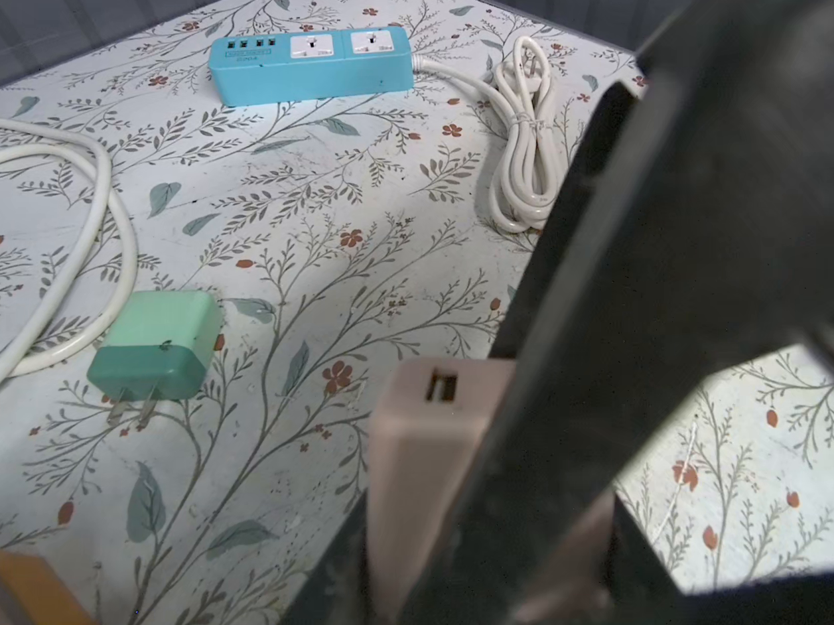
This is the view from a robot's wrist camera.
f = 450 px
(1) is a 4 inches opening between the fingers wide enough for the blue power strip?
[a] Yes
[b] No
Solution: [a]
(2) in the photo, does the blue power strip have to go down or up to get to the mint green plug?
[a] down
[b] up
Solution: [a]
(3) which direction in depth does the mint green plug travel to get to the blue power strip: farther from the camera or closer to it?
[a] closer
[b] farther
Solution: [b]
